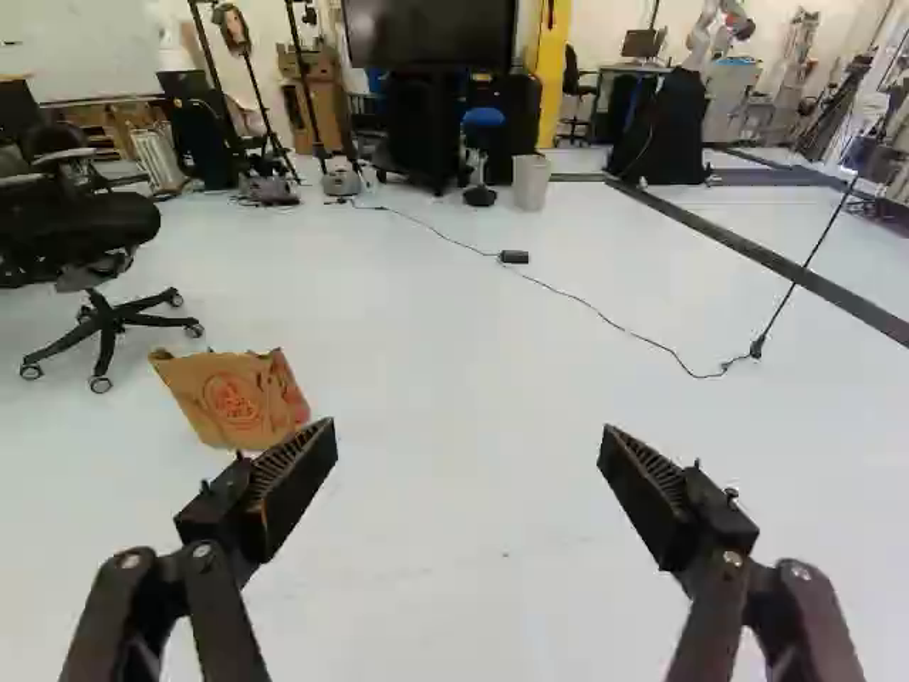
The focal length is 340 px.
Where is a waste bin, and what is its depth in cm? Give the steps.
Pixel: (533, 183)
Opposite edges: (512, 182), (547, 182)
Size in the image = 547 - 512 = 35 px
Physical size ≈ 29.0 cm
Distance from the camera = focal length * physical size / size in the image = 340 * 29.0 / 35 = 281.7 cm
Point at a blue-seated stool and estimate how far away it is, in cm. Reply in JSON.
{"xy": [483, 117], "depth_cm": 238.4}
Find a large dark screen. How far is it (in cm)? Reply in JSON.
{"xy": [429, 31], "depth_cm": 249.9}
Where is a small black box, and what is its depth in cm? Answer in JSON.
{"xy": [514, 256], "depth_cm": 213.0}
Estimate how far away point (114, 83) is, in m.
3.480
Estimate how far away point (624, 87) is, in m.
4.510
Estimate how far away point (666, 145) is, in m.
3.396
